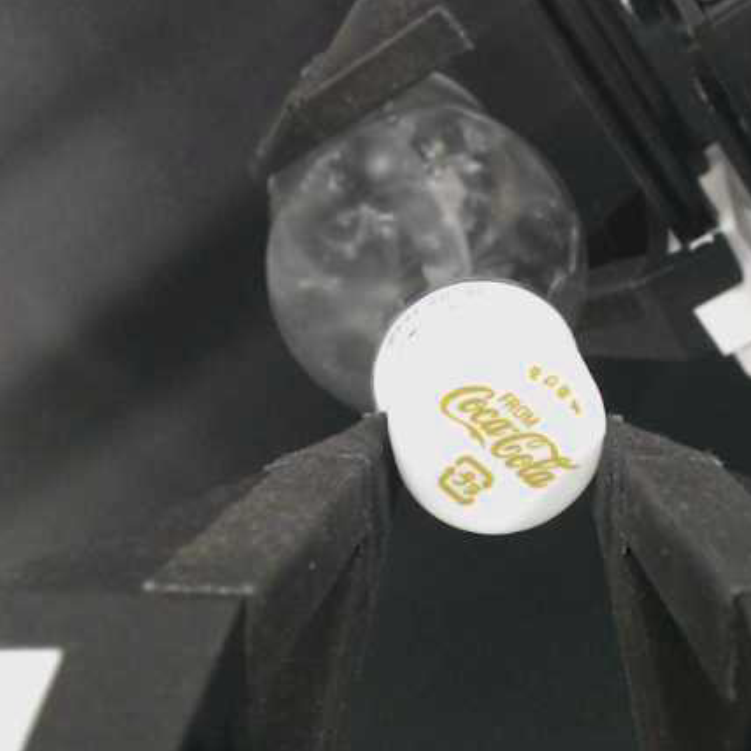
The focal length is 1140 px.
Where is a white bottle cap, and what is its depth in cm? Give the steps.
Position in the image: (492, 427)
Edges: (451, 284), (530, 528)
Apparent size = √((530 - 451)² + (528 - 284)²) = 256 px
Physical size ≈ 4.1 cm
Distance = focal length × physical size / apparent size = 1140 × 4.1 / 256 = 18.3 cm
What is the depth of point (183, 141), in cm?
33.7
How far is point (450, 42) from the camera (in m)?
0.240
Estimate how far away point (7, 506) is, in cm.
37.0
